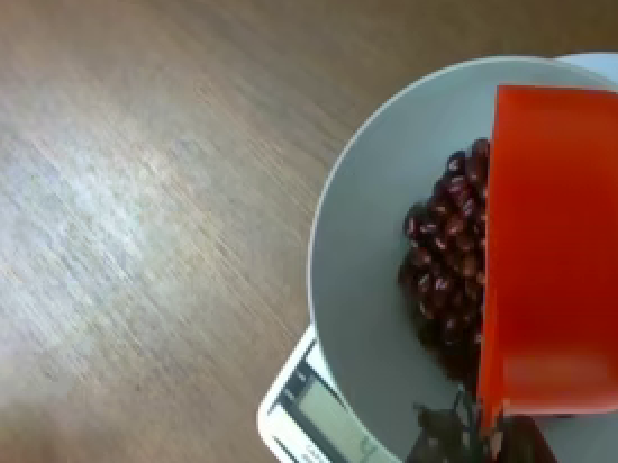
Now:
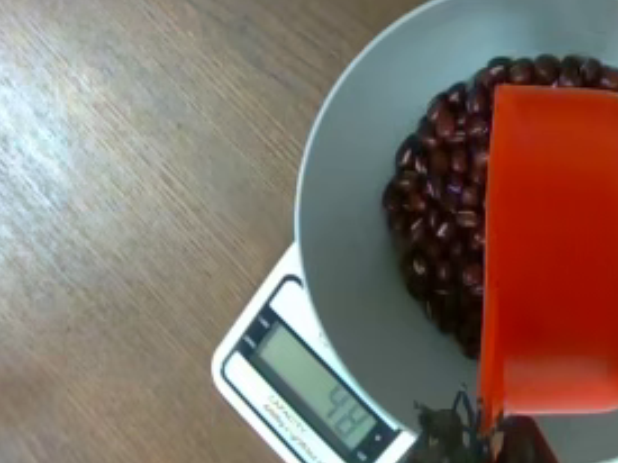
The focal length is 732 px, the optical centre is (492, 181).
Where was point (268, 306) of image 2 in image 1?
[304, 361]
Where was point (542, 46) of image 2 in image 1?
hidden
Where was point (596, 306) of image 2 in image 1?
moved
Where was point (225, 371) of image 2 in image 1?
[269, 424]
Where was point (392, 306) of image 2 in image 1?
[401, 356]
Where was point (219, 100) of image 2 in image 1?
[265, 176]
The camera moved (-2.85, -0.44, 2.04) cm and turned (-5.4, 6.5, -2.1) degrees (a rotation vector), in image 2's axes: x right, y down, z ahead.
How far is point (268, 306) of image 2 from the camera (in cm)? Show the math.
Same point in image 1: (304, 361)
Lens distortion: small
Without the rotation = (304, 361) rotated by (5.4, -6.5, 2.1) degrees = (211, 286)
Disparity in x = 211 - 268 = -57 px
Pixels from centre = 211 - 492 = -281 px
Depth = (focal length × move right - pixels from centre × move ahead) / disparity = (732 × (-2.85) - (-281) × 2.04) / (-57) = (-2086.2 - (-573.24)) / (-57) = -1512.96 / (-57) = 26.5 cm
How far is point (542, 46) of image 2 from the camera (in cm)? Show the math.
Same point in image 1: hidden, so can't triangulate
Depth ≈ 20.7 cm
